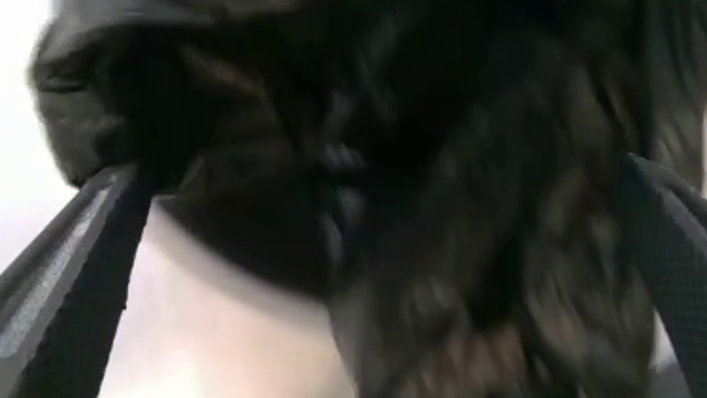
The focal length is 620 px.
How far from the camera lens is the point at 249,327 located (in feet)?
1.420

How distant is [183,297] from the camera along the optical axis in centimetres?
42.6

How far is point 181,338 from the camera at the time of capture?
426 mm

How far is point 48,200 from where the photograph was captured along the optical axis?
0.407 meters

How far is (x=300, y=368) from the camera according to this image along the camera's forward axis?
1.453ft

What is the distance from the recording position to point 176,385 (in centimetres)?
42.5

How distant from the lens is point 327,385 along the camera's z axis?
448 mm

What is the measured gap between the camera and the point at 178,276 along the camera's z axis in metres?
0.429
